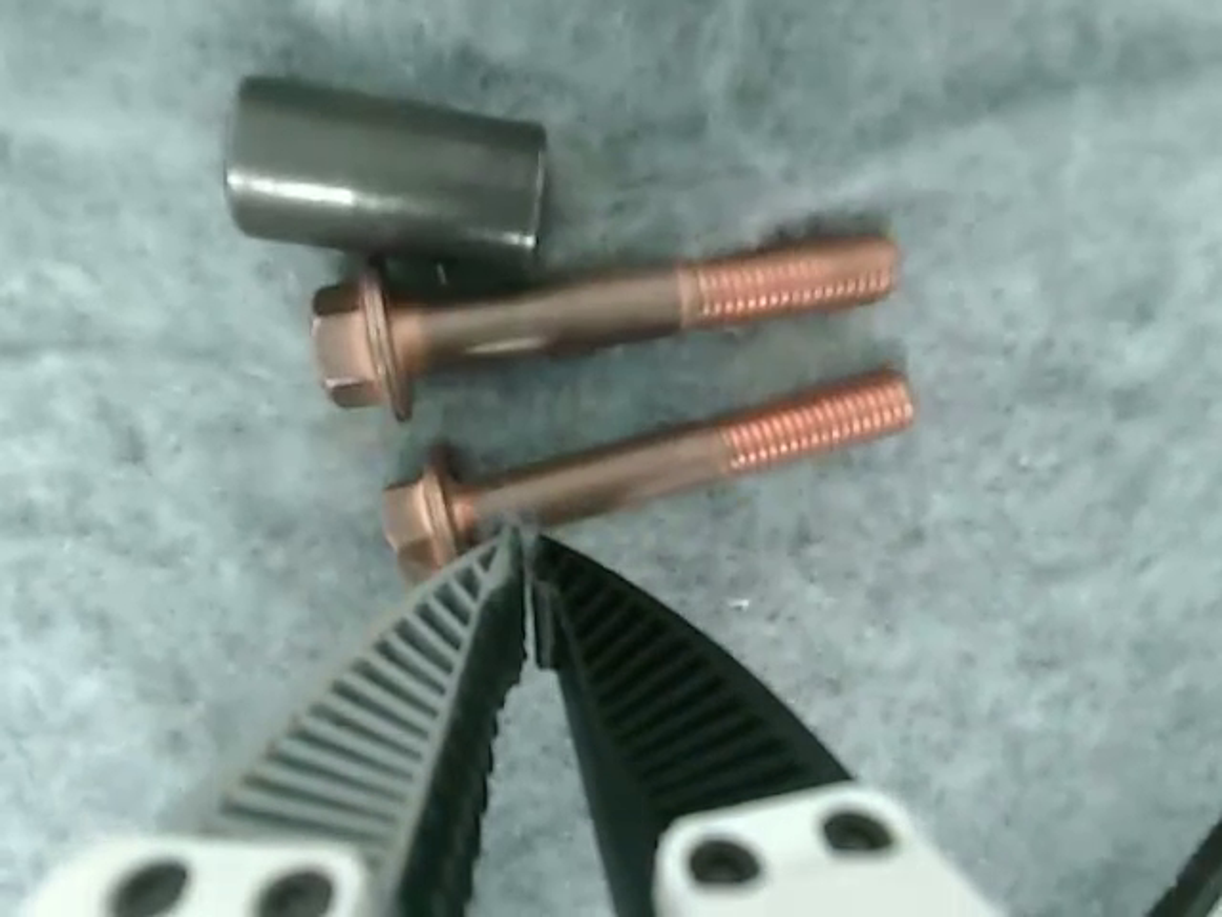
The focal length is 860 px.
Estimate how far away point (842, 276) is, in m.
0.13
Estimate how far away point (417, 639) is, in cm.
10.4
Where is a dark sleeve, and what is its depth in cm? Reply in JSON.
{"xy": [384, 170], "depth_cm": 11.3}
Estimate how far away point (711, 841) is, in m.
0.07
